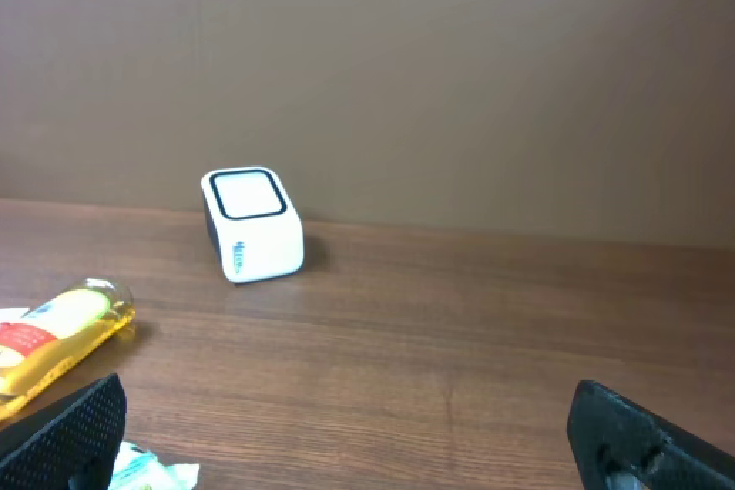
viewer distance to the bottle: 30.2 centimeters
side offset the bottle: Left: 22.7 centimeters
